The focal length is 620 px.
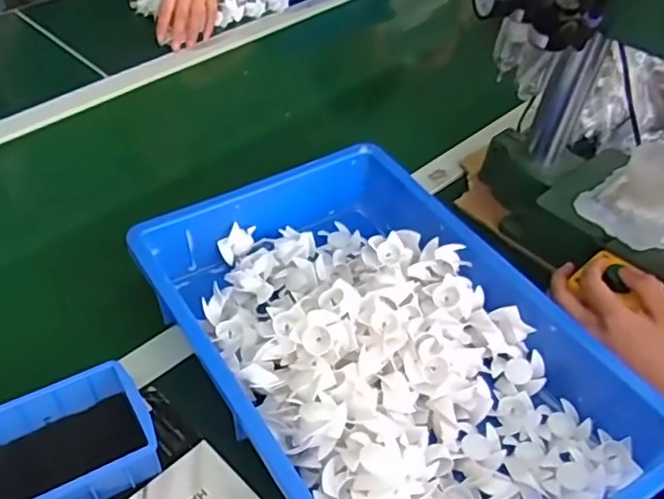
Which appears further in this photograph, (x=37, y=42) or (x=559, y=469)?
(x=37, y=42)

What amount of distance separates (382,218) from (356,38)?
92.9 cm

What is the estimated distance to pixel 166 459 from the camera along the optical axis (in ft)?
1.618

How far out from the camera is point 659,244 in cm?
63.2

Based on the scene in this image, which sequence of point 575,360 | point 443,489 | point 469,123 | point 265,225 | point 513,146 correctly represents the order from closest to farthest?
point 443,489 < point 575,360 < point 265,225 < point 513,146 < point 469,123

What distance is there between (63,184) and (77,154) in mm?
58

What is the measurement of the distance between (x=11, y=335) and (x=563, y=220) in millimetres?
862

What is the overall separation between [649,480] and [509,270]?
0.693 ft

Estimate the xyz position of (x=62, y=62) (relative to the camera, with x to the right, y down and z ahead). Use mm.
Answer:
(-409, -280, 945)

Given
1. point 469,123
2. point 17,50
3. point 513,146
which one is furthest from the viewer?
point 469,123

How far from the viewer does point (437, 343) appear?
52.5 cm

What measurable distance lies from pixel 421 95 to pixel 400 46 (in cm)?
12.1

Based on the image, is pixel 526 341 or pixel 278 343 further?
pixel 526 341

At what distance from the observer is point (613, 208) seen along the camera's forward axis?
2.136 ft

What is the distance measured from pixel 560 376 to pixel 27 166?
0.874 metres

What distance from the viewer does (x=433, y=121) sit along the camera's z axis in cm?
152.2

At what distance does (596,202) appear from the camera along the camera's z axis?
0.659m

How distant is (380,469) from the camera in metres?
0.424

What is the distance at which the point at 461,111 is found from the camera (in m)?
1.459

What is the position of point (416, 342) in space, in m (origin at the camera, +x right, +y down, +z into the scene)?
(0.072, 0.081, 0.524)

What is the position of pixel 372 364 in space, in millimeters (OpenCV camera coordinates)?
(32, 93, 485)

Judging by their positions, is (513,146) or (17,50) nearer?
(513,146)

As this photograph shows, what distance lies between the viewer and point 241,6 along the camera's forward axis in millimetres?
1064
